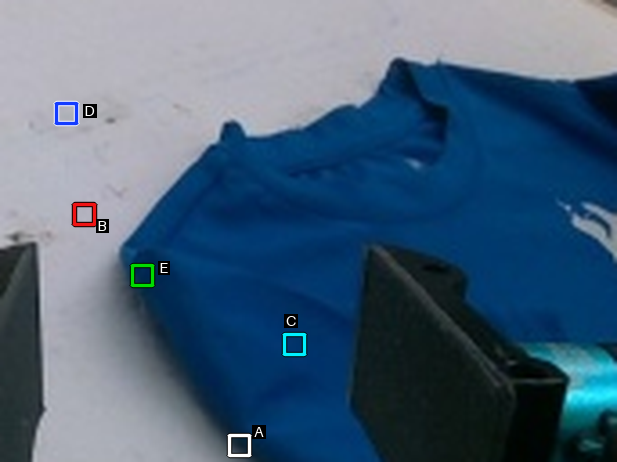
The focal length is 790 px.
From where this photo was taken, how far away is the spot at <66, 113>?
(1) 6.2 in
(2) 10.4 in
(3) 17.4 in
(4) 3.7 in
2
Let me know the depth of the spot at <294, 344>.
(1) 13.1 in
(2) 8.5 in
2
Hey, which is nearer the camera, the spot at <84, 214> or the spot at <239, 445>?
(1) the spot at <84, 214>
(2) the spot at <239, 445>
2
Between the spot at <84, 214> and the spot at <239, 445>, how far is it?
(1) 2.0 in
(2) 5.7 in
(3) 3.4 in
3
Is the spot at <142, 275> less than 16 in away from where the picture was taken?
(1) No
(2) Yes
2
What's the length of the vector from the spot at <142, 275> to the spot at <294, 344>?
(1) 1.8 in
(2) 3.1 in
1
